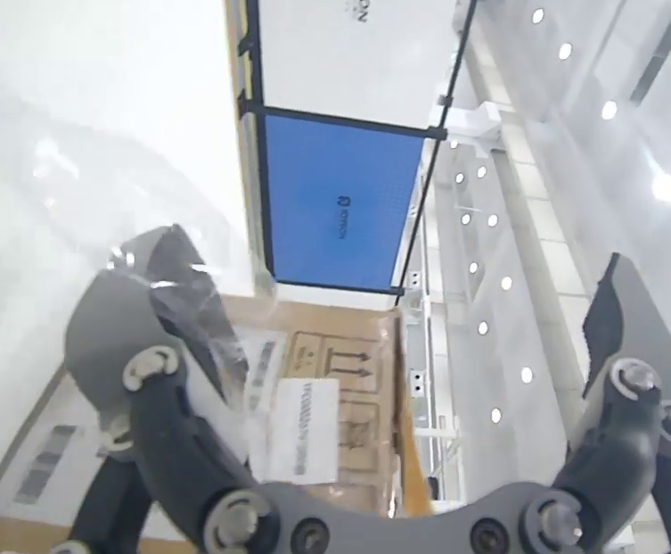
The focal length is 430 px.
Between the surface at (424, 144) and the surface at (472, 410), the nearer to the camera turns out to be the surface at (424, 144).
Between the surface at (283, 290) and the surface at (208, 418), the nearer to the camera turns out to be the surface at (208, 418).
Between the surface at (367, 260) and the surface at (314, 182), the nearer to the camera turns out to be the surface at (314, 182).
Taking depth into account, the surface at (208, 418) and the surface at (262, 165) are 2.70 meters apart.
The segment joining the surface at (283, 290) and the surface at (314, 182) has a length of 1.10 meters.
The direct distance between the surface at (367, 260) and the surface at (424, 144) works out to 1.02 meters.
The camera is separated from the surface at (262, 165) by 2.66 meters.
